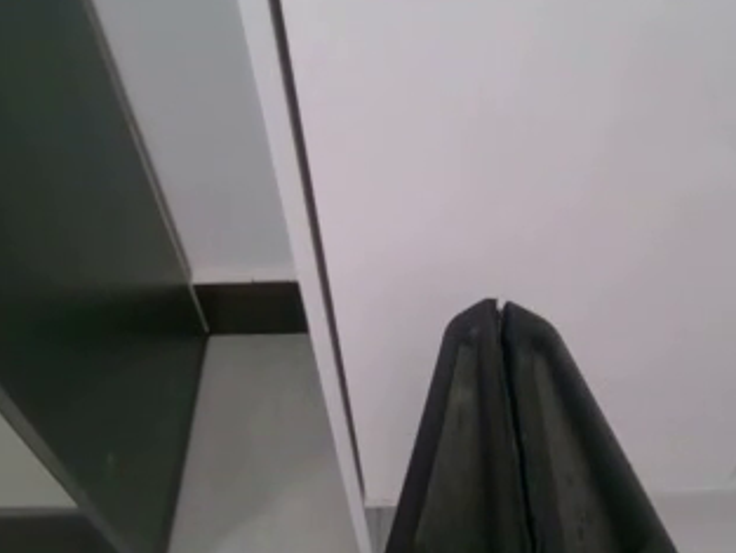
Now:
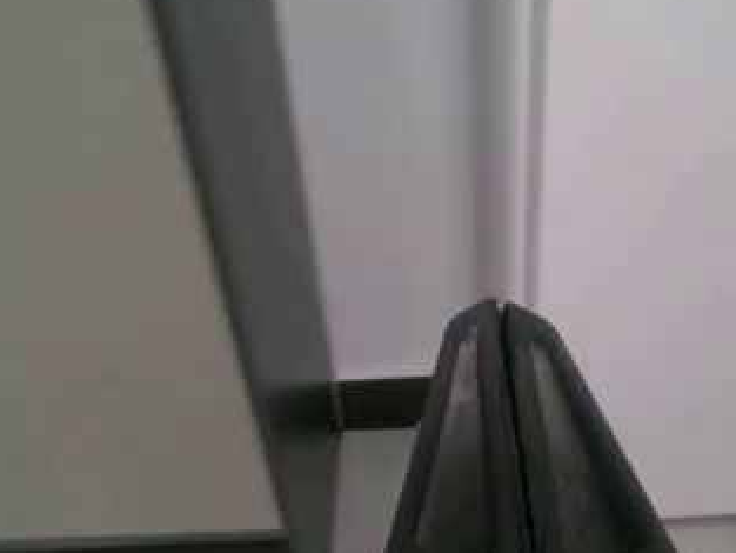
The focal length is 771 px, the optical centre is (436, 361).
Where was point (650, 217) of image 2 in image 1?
[488, 185]
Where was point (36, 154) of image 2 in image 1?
out of view
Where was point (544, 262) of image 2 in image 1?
[342, 237]
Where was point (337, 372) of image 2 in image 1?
[192, 275]
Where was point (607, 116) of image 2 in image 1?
[406, 42]
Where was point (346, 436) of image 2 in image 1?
[214, 342]
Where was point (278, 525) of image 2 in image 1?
[70, 501]
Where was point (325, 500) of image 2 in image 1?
[169, 433]
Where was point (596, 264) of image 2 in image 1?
[417, 241]
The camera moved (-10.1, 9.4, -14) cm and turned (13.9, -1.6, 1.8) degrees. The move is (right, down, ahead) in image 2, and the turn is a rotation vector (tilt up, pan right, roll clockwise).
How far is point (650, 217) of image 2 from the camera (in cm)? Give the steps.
Same point in image 1: (488, 185)
Lens distortion: small
Without the rotation = (488, 185) rotated by (-13.9, 1.6, -1.8) degrees = (506, 373)
Disparity in y = 373 - 217 = 156 px
Pixels from centre = 373 - 361 = 12 px
Depth = (focal length * move down - pixels from centre * move ahead) / disparity = (771 * 9.4 - 12 * (-14)) / 156 = (7247.4 - (-168)) / 156 = 7415.4 / 156 = 47.5 cm
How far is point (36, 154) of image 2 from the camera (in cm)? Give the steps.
Same point in image 1: out of view, so can't triangulate
Depth: about 43.6 cm
